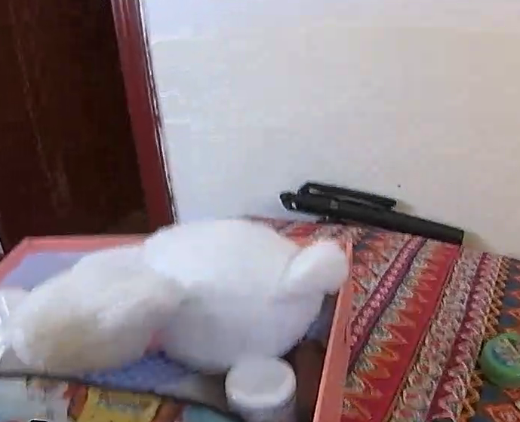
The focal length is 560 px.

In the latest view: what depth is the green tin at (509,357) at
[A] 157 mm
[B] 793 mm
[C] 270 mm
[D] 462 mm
D
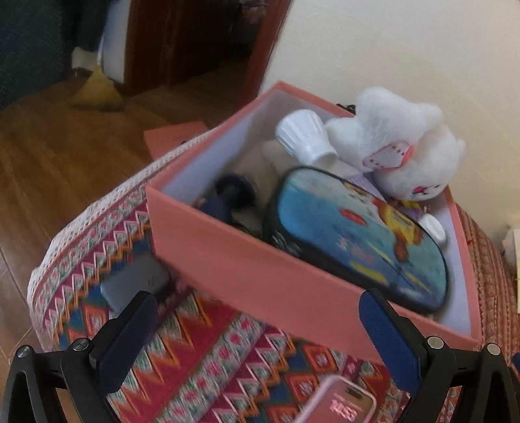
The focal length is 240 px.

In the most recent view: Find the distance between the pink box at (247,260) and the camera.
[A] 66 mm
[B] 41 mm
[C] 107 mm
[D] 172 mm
D
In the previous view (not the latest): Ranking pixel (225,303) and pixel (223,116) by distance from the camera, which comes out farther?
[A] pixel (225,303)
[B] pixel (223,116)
B
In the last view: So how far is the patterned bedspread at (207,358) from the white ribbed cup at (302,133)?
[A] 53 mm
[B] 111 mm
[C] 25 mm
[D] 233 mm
D
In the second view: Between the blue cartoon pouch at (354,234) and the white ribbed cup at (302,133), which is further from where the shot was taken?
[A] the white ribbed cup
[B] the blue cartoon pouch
A
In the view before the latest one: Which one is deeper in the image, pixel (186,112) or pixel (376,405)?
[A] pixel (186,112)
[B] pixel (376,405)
A
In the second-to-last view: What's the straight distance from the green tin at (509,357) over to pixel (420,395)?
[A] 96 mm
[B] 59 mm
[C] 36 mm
A
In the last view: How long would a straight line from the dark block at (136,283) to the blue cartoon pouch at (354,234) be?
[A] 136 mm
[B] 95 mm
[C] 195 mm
C
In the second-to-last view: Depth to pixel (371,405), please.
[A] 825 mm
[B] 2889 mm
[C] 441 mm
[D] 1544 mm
C
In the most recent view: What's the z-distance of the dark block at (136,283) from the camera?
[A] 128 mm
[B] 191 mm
B
